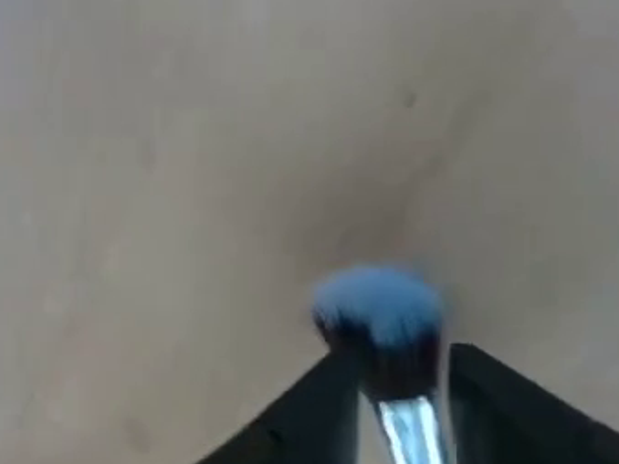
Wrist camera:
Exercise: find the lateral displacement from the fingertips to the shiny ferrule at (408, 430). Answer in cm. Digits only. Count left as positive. -0.5
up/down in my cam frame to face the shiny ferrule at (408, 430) down
